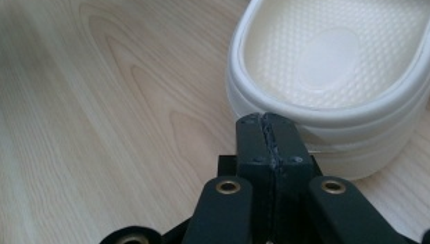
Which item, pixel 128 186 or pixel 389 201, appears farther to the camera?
pixel 128 186

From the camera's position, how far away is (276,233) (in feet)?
0.255

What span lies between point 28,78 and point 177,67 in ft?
0.434

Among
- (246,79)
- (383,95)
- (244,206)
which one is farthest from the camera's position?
(246,79)

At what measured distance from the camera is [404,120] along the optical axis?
0.330ft

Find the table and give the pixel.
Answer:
(117, 96)

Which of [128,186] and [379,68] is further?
[128,186]

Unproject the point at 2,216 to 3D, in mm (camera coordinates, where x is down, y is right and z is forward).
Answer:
(58, -129, 193)

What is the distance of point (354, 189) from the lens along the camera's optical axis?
0.069m

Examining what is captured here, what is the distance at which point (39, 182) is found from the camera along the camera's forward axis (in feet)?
0.651

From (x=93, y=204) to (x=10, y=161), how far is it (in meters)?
0.081

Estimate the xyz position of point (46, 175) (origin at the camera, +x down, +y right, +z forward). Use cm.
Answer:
(3.4, -10.7, 20.0)

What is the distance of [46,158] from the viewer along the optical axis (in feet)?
0.679

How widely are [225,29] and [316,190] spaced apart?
17.7 centimetres

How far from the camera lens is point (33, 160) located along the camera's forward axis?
210 mm

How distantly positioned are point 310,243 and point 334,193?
0.015 m

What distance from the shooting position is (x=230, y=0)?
0.240 metres

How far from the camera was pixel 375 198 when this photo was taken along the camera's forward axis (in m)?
0.136
